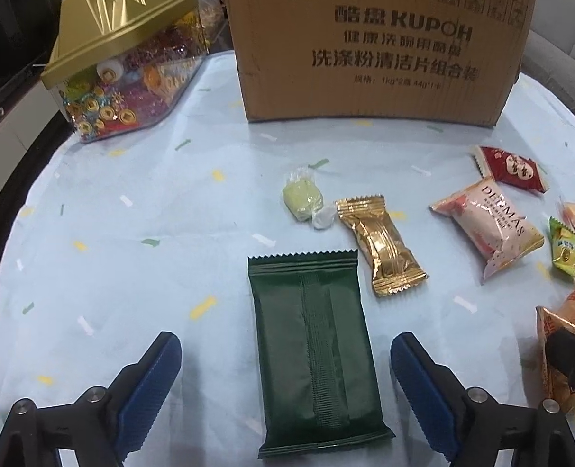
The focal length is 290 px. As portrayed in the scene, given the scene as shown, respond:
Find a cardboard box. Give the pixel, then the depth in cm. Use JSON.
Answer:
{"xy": [375, 39], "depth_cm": 16.0}

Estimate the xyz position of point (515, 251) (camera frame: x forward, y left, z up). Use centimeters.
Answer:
(12.0, -12.1, -0.7)

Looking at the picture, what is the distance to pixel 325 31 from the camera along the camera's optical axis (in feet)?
0.517

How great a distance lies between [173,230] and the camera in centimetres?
16.5

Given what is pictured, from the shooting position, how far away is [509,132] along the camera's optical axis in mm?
213

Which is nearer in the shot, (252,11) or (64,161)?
(252,11)

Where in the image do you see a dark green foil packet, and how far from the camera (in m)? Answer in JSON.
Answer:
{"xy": [318, 356], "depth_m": 0.110}

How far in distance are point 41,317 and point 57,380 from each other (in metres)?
0.048

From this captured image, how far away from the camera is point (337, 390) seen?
0.100 m

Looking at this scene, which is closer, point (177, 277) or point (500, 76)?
point (177, 277)

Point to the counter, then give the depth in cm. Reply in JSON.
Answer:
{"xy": [123, 266], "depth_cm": 15.3}

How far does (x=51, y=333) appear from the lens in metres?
0.128

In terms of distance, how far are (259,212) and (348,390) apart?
0.352 feet

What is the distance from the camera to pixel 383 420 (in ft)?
0.325

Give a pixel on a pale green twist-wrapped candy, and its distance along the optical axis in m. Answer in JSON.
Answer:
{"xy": [302, 202], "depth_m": 0.159}

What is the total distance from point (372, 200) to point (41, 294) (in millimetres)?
225

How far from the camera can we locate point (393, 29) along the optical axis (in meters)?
0.152

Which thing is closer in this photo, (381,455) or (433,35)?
(381,455)

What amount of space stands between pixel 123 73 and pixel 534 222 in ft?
1.129

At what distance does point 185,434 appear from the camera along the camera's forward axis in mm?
100

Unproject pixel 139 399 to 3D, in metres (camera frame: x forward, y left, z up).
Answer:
(0.068, 0.045, -0.049)

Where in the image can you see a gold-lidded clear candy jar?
(123,62)

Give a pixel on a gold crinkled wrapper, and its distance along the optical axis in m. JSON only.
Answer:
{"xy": [382, 245], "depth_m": 0.141}
